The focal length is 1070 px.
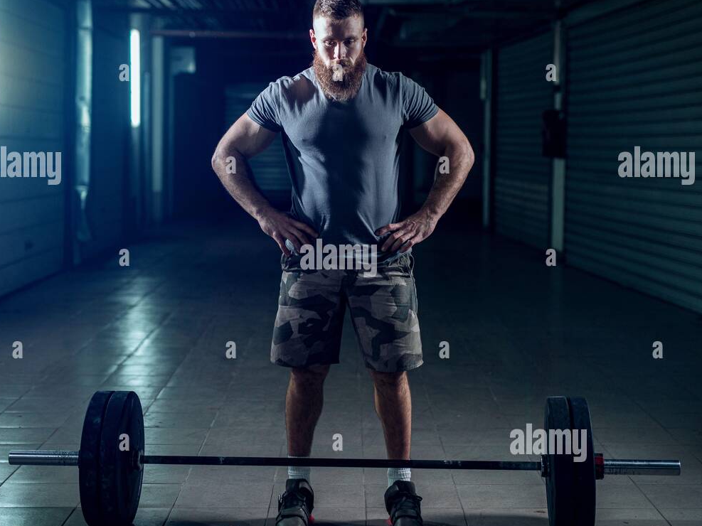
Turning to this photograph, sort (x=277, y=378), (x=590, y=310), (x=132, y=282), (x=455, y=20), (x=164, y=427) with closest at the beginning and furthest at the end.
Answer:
(x=164, y=427) < (x=277, y=378) < (x=590, y=310) < (x=132, y=282) < (x=455, y=20)

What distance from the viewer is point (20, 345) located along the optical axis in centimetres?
712

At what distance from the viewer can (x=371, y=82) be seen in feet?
11.5

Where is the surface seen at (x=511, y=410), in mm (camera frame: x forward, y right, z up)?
(5461, 823, -755)

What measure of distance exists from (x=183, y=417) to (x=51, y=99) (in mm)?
6775

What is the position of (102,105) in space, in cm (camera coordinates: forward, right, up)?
(1349, -314, 198)

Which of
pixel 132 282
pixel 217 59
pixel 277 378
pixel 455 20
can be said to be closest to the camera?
pixel 277 378

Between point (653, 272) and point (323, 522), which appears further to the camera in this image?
point (653, 272)

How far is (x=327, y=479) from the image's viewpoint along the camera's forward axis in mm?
4216

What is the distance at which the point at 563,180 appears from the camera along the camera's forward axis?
12.8m

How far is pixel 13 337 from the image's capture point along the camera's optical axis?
7450 millimetres

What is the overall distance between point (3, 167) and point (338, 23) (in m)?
6.56

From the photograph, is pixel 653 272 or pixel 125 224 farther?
pixel 125 224

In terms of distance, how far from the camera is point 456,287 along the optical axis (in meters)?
10.2

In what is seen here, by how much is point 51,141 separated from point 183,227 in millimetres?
6305

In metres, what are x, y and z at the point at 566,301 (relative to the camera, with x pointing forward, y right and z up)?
(9.41, 1.89, -0.34)

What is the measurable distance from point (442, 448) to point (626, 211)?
6.35 meters

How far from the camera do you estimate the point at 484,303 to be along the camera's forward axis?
9.20m

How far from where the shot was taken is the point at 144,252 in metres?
13.4

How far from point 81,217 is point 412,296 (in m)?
8.83

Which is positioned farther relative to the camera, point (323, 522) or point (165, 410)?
point (165, 410)

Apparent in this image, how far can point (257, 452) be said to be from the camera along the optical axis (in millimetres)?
4643

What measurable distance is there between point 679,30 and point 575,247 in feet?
11.4
